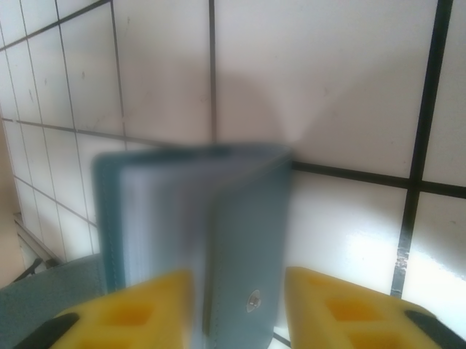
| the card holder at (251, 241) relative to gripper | right 0 cm / up 0 cm / forward 2 cm |
